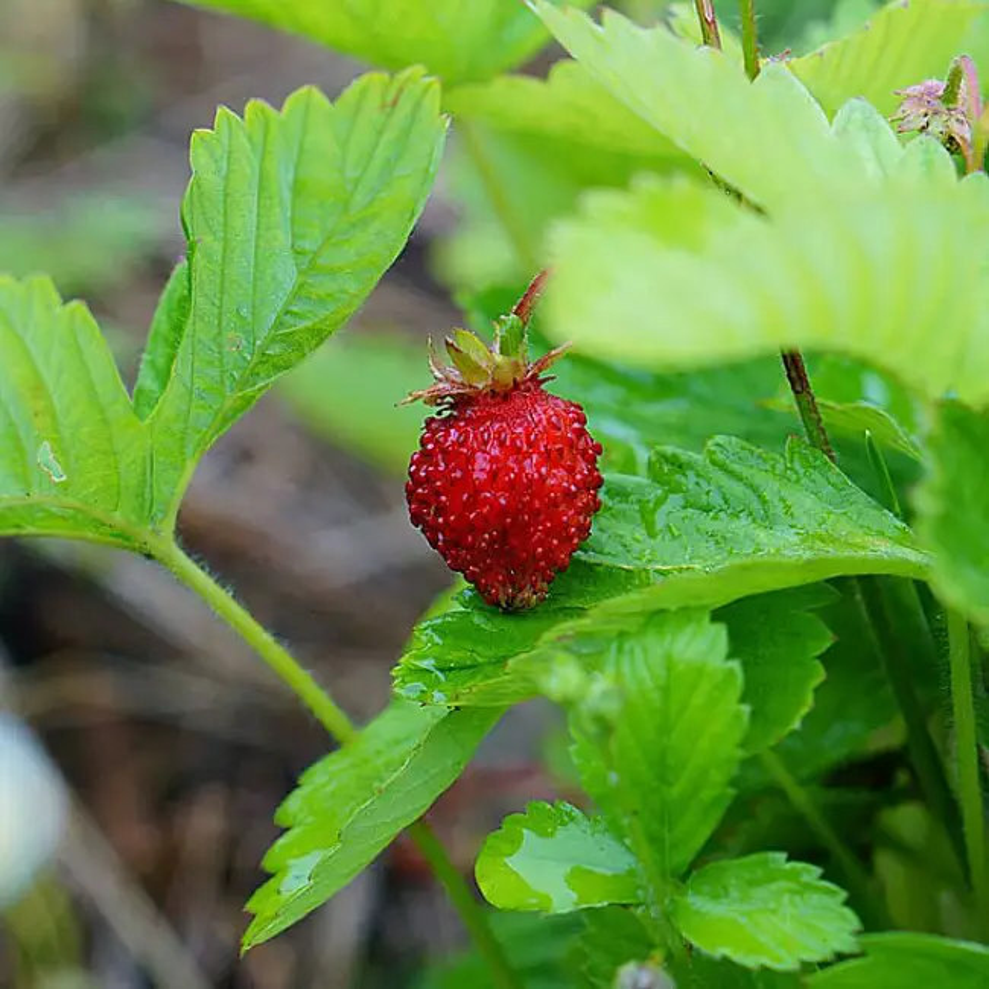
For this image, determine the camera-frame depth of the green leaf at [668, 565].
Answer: 126 mm
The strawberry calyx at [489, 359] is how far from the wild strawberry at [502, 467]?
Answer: 8 mm
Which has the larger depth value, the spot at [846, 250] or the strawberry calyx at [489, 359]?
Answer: the strawberry calyx at [489, 359]
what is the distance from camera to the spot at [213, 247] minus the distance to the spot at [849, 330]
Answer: 34 mm
